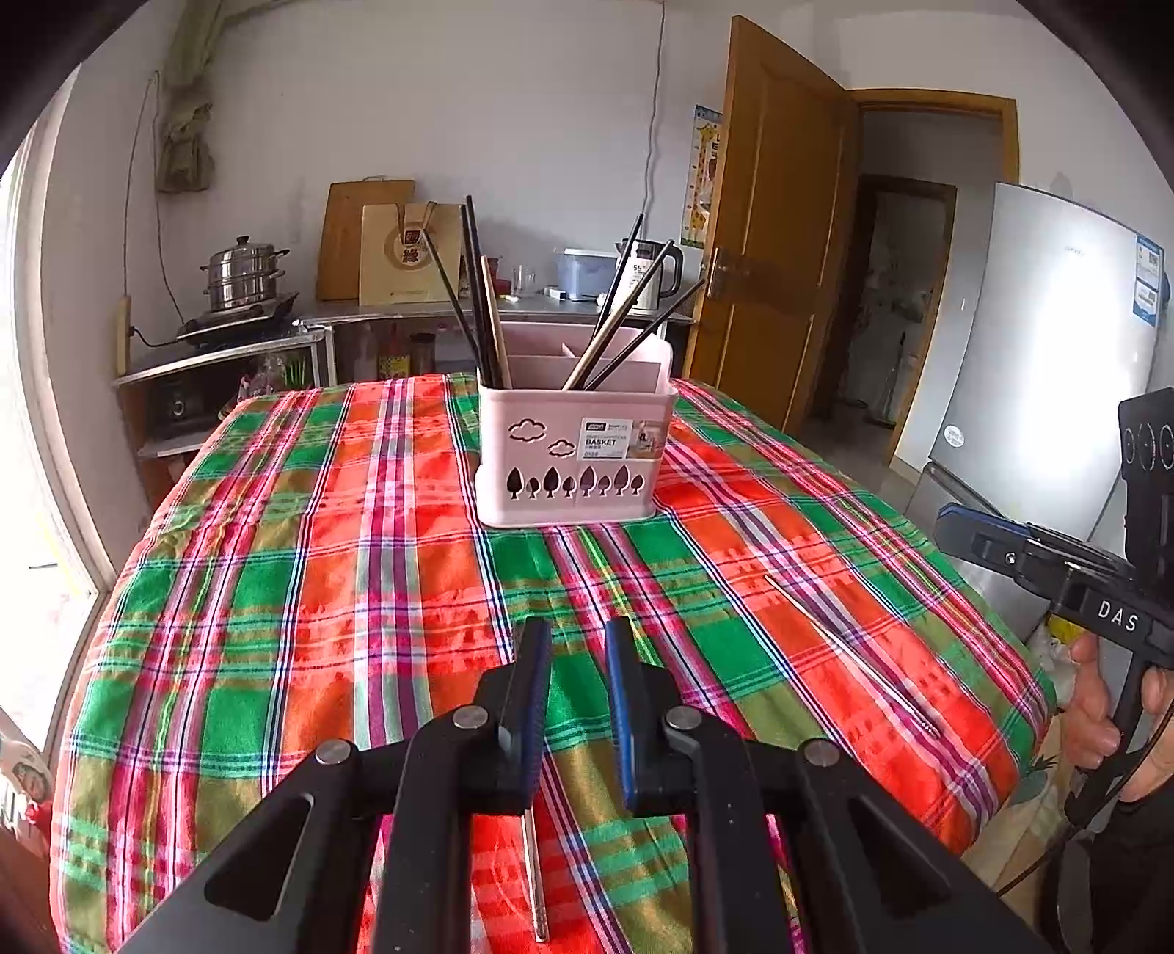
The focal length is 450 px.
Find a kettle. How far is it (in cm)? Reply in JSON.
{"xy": [646, 249], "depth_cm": 118.3}
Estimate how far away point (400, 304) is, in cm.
117.3
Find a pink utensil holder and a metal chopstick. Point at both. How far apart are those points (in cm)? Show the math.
Pink utensil holder: at (560, 455), depth ≈ 32.8 cm
Metal chopstick: at (886, 687), depth ≈ 23.5 cm
Gap across the image ≈ 27.1 cm
Depth gap = 32.8 − 23.5 = 9.3 cm
Distance = √(gap across the image² + depth gap²) = √(27.1² + 9.3²) = 28.7 cm
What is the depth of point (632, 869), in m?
0.15
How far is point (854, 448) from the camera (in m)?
2.67
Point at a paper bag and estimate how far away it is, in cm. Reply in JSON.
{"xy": [397, 269], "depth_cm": 111.3}
